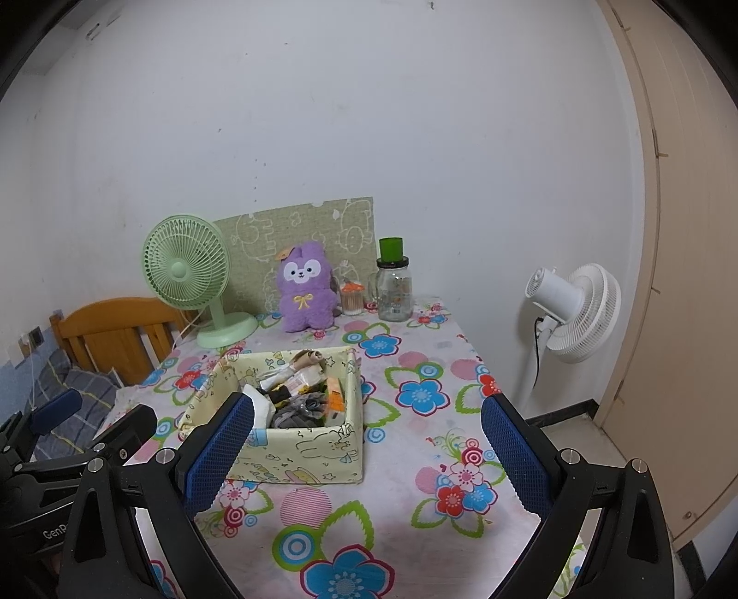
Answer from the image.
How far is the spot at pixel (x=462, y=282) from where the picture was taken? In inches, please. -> About 30.4 in.
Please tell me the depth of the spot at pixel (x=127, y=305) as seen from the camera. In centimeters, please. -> Looks like 70.5 cm.
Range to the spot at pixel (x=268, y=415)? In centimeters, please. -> About 30.4 cm from the camera.
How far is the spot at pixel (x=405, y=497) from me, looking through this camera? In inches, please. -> 10.2 in or so.
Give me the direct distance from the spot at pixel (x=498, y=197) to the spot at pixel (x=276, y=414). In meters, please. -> About 0.744 m.
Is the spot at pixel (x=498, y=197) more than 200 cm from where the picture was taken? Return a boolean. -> false
